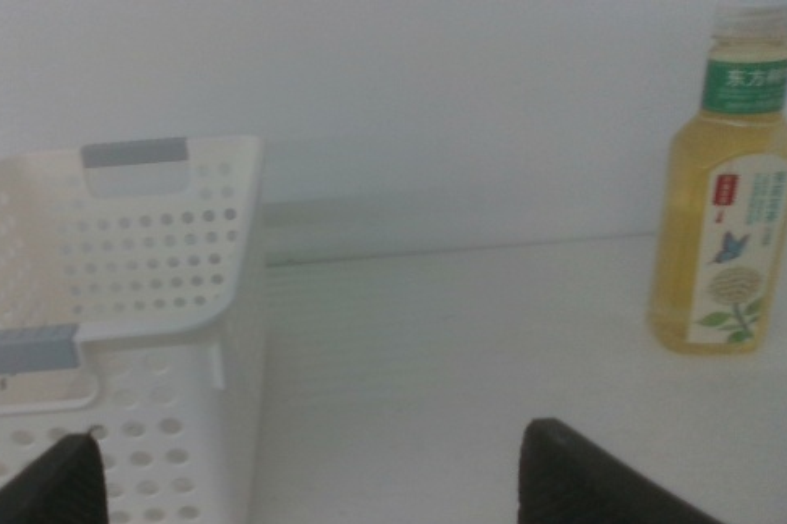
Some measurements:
how far do I still have to push forward to be even with the bottle
Don't use digits. two hundred ninety-nine millimetres
Please say if the bottle is on the left or right of the tool. right
